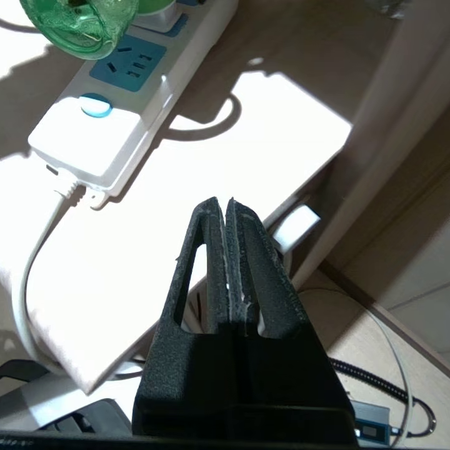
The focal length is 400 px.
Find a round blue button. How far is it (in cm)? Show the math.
Location: (97, 107)
Opposite edges: (80, 105), (111, 105)
Apparent span = 111 - 80 = 31 px
Actual span ≈ 1.7 cm
Distance from the camera = focal length × actual span / apparent span = 400 × 1.7 / 31 = 21.9 cm
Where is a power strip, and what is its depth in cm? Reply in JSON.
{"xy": [91, 136], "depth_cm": 21.3}
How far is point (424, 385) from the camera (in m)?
0.81
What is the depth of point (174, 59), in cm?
22.1
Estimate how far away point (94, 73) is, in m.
0.23
